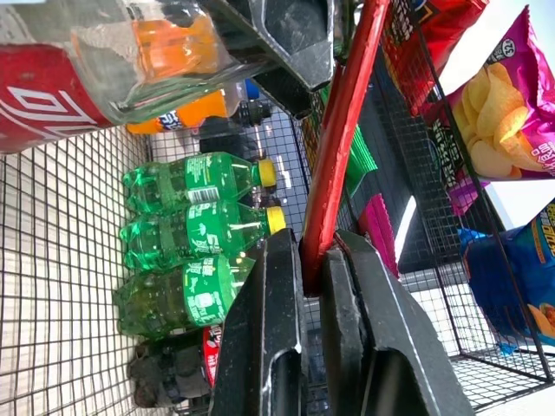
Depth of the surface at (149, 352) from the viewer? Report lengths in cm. 30.5
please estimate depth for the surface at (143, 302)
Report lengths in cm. 29.3
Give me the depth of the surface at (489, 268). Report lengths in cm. 32.2
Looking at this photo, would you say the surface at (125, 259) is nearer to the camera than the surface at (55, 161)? No
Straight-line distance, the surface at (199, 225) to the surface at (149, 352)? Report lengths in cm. 12.2
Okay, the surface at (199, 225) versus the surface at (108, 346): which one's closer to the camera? surface at (108, 346)
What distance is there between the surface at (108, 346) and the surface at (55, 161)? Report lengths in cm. 15.2
